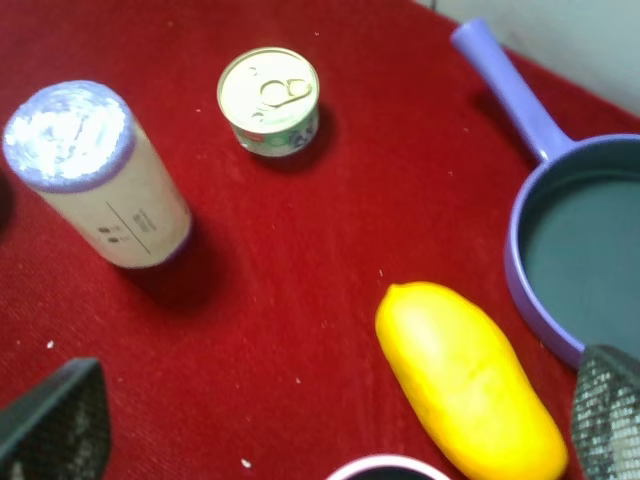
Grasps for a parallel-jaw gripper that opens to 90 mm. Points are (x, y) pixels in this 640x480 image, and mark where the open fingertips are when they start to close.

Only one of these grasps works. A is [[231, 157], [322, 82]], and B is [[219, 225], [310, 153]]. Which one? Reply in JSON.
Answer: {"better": "A", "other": "finger_hits_object"}

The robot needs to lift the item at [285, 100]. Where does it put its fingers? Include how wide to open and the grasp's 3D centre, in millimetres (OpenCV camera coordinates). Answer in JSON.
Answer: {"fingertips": [[211, 128], [336, 100]], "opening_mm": 89, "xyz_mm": [-34, -88, 424]}

